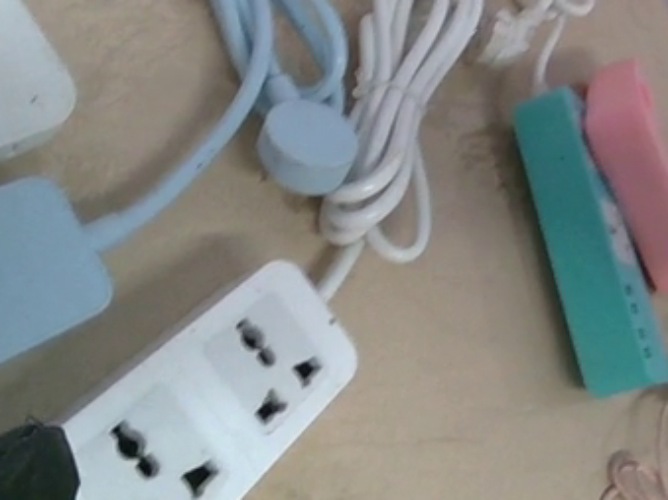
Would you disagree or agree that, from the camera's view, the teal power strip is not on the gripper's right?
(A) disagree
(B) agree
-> A
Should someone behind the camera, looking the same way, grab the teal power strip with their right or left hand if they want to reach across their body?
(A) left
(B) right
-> A
